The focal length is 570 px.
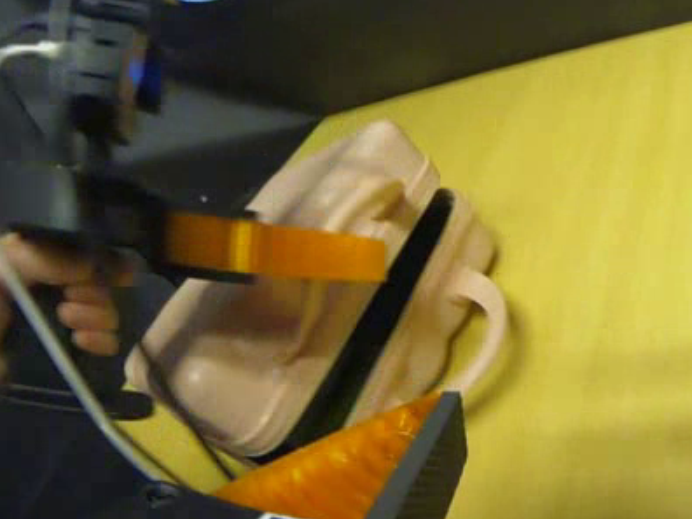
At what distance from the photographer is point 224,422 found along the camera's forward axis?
341 millimetres

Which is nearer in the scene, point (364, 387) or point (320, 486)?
point (320, 486)

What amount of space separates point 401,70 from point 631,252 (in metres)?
0.537

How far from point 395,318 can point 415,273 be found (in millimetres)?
45

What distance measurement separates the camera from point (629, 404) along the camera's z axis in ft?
1.018

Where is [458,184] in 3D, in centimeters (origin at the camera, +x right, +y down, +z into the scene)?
(12.7, -9.6, 61.5)

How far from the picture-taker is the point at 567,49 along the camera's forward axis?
64.8 centimetres

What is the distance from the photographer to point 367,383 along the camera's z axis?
366 mm

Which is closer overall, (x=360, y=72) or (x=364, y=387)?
(x=364, y=387)

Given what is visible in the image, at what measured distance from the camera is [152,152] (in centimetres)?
104.6

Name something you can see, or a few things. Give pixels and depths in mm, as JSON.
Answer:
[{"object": "pale pink suitcase", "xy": [301, 303], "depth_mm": 360}]

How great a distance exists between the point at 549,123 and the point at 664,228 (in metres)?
0.255

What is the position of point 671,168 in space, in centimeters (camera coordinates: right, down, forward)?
(27.7, -8.5, 41.3)

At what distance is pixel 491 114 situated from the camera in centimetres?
67.4

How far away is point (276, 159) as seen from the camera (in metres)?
1.096

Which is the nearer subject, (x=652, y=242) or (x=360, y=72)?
(x=652, y=242)

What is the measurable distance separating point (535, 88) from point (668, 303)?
1.420 ft

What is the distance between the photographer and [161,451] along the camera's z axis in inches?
25.16
